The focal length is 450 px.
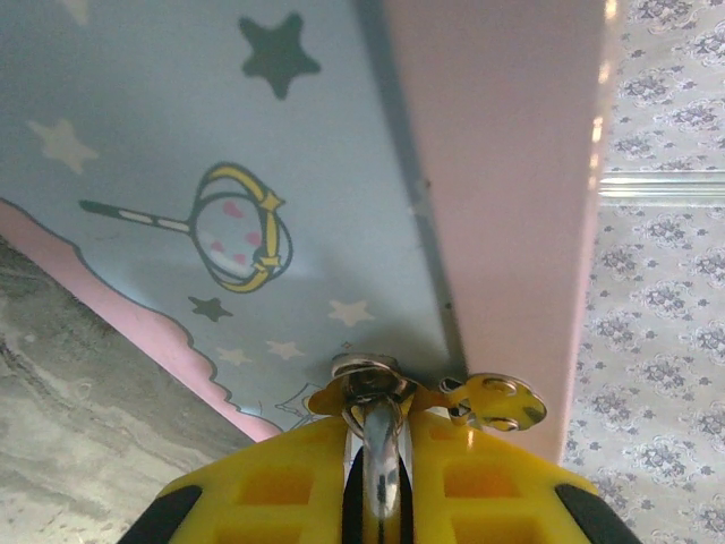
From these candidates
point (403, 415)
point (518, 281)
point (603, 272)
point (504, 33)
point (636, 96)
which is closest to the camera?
point (504, 33)

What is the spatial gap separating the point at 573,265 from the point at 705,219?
80.8 cm

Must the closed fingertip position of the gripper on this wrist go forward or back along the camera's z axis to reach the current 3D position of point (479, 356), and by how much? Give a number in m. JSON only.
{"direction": "back", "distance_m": 0.020}

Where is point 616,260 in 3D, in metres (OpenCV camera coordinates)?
(0.401, -0.020, 0.711)

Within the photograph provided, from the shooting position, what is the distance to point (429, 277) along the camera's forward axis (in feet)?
0.202

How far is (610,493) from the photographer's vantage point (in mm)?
590

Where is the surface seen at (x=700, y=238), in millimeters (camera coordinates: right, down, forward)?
(513, -53, 678)

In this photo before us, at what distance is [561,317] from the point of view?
6.3 cm

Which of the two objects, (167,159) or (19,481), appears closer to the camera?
(167,159)

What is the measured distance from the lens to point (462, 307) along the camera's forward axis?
6.5 centimetres

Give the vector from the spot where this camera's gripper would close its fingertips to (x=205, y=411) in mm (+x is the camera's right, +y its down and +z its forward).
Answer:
(-50, 6, 38)

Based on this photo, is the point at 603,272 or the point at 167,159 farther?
the point at 603,272

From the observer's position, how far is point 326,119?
0.047m

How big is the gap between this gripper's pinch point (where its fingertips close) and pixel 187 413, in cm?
6.2

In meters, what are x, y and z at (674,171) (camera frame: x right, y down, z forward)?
(0.479, -0.158, 0.687)

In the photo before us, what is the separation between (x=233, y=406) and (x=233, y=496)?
54 millimetres

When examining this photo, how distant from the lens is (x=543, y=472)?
6.7 centimetres

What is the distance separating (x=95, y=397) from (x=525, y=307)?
9.5 cm

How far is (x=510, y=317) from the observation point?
6.5cm

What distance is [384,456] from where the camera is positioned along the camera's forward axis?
67mm

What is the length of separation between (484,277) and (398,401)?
0.105ft

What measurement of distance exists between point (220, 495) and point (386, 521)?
0.077ft

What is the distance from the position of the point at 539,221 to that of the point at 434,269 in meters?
0.015

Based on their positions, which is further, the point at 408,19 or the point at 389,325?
the point at 389,325

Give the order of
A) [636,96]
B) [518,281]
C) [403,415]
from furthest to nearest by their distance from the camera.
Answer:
1. [636,96]
2. [403,415]
3. [518,281]

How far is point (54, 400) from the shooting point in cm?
9.2

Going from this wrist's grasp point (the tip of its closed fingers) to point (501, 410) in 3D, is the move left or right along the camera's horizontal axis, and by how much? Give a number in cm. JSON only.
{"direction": "right", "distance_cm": 2.3}
